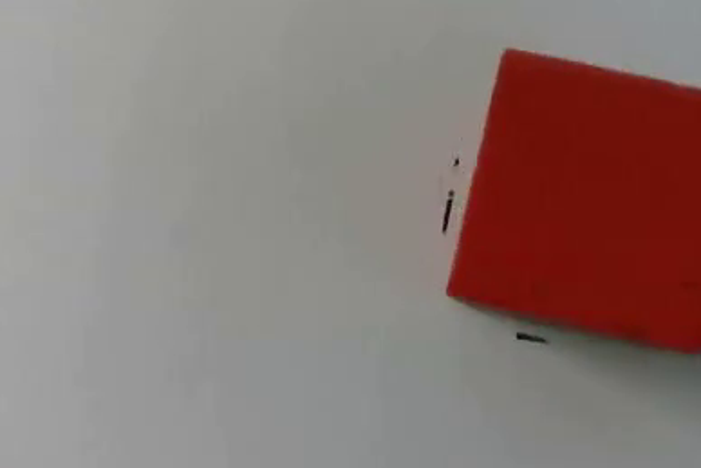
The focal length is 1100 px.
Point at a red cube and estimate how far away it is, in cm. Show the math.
Position in the image: (606, 183)
Edges: (574, 326), (629, 75)
Size in the image = √((629 − 574)² + (326 − 75)²) = 257 px
Physical size ≈ 4.8 cm
Depth = focal length × physical size / size in the image = 1100 × 4.8 / 257 = 20.5 cm
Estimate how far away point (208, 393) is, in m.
0.27
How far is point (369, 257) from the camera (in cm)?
26.3
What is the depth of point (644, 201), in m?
0.20
